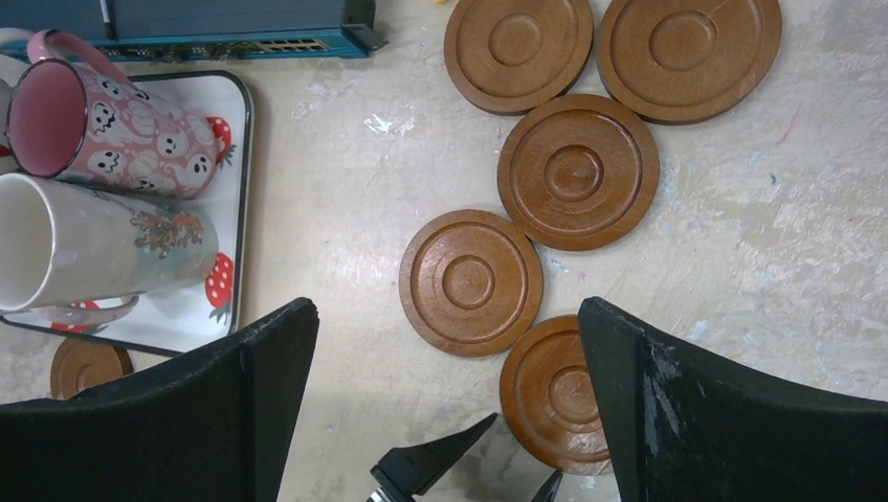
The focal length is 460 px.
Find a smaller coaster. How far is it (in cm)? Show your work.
Position in the image: (547, 396)
Opposite edges: (531, 328), (565, 471)
Span in pixels = sqrt((565 - 531)**2 + (471 - 328)**2) = 147 px
Actual span ~ 10.2 cm
Distance = focal length * actual span / span in pixels = 460 * 10.2 / 147 = 31.9 cm
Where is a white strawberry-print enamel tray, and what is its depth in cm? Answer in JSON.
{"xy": [177, 319], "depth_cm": 43.5}
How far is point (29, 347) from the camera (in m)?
0.51
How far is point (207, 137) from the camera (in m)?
0.41
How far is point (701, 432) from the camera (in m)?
0.08
